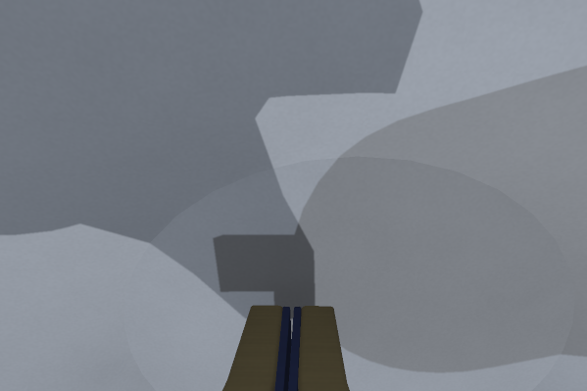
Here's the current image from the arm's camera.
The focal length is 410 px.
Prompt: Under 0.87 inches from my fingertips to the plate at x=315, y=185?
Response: No.

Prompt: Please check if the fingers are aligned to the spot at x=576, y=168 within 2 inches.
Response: No.

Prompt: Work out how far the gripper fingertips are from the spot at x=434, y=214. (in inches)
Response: About 1.7 inches.

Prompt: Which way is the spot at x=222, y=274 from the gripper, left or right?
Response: Left.

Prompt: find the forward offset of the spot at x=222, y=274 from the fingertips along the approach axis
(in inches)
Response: About 0.4 inches.

